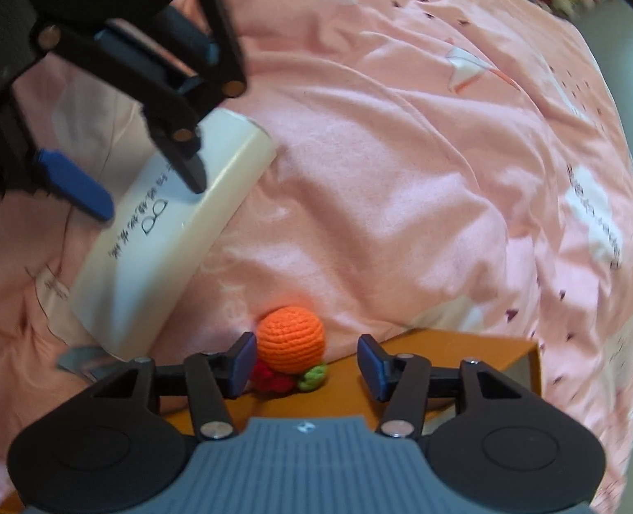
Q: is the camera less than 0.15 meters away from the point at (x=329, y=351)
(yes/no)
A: No.
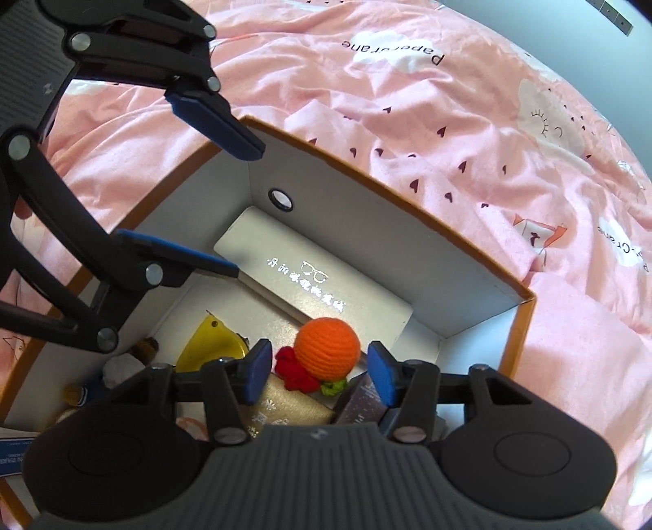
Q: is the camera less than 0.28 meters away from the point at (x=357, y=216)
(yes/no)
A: Yes.
